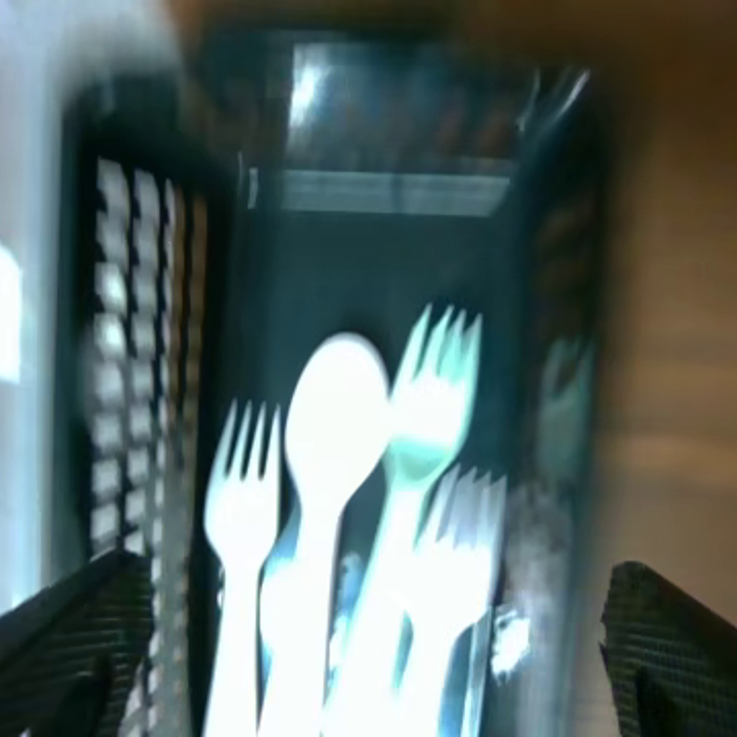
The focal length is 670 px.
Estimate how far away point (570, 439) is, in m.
0.220
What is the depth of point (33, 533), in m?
0.253
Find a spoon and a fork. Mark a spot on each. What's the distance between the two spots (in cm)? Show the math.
Spoon: pixel (340, 422), depth ~ 21.9 cm
Fork: pixel (449, 582), depth ~ 22.2 cm
Gap in the image plane ~ 6.5 cm
Depth gap = 22.2 - 21.9 = 0.3 cm
Straight-line distance = sqrt(gap in the image plane**2 + depth gap**2) = sqrt(6.5**2 + 0.3**2) = 6.5 cm
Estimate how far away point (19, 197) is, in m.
0.238
